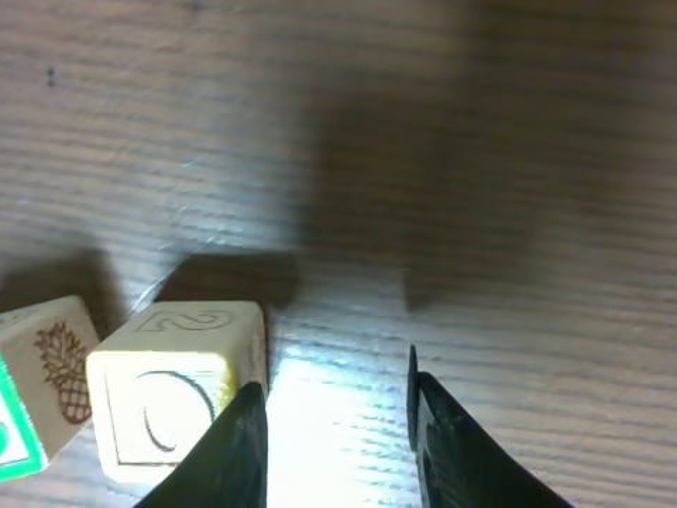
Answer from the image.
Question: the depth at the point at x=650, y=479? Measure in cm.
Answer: About 12.5 cm.

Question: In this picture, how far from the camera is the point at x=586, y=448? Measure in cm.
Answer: About 12.3 cm.

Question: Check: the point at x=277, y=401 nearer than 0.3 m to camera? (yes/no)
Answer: Yes.

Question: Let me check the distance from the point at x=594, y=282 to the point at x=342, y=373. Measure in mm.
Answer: About 67 mm.

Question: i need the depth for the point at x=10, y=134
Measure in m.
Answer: About 0.108 m.

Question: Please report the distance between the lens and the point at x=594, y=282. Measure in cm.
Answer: About 11.3 cm.

